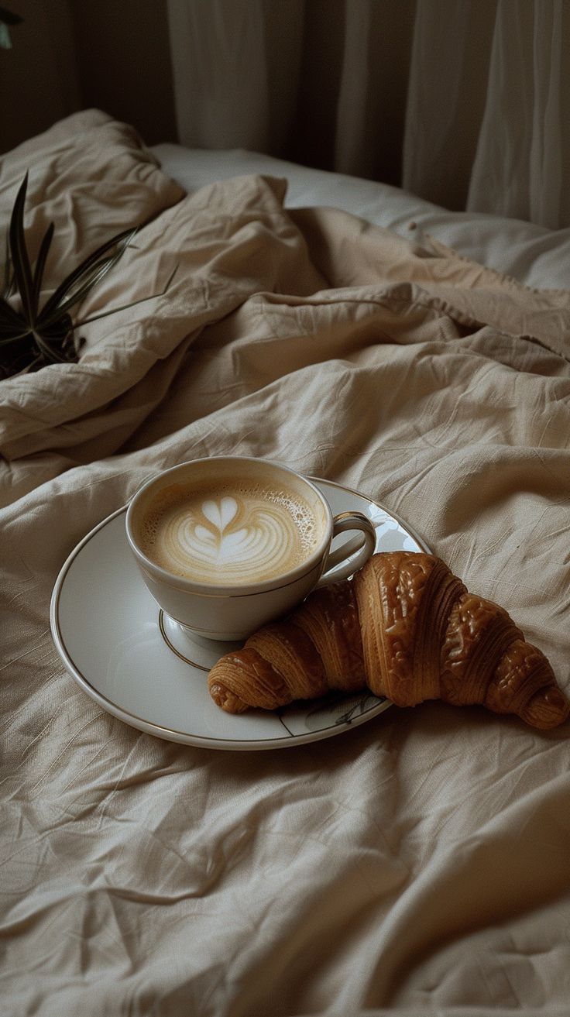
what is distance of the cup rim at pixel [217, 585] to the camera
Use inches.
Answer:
22.6
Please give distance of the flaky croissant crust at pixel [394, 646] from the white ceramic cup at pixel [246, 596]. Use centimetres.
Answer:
7.0
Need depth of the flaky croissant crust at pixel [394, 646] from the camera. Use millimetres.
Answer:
565
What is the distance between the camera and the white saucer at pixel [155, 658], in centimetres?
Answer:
60.8
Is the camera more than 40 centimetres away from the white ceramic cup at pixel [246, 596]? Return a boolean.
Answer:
True
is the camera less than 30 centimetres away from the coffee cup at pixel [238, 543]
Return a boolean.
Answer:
False
